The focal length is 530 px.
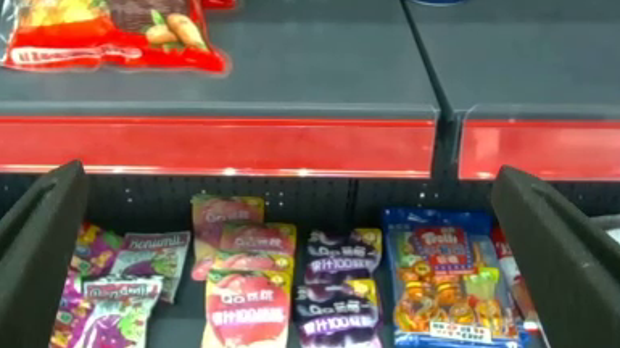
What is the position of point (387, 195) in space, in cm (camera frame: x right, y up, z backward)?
(11.7, -3.6, -83.9)

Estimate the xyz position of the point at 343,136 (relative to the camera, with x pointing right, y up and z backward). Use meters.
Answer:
(0.022, 0.025, -0.369)

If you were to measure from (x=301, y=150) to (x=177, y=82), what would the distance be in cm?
10.7

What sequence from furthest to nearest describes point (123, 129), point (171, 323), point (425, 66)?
point (171, 323)
point (425, 66)
point (123, 129)

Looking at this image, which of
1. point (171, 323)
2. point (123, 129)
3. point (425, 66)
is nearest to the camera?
point (123, 129)

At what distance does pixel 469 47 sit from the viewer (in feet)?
1.480

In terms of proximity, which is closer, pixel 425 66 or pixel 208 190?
pixel 425 66

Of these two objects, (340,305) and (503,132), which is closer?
(503,132)

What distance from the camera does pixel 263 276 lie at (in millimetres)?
727

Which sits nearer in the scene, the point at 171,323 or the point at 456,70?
the point at 456,70

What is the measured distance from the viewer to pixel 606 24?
1.619ft

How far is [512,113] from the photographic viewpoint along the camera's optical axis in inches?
14.82

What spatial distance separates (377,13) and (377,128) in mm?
173

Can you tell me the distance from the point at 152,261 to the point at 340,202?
0.304m

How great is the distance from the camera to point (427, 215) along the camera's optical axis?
82.7 cm

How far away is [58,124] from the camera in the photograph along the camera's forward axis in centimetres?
36.3

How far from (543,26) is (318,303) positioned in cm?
43.0

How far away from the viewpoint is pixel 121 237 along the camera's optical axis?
0.823 m

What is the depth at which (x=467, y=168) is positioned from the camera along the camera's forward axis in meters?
0.380

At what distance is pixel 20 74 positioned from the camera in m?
0.401

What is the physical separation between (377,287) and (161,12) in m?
0.500

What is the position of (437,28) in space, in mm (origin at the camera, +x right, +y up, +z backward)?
(108, 124, -479)

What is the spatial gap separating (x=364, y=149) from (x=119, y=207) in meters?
0.590
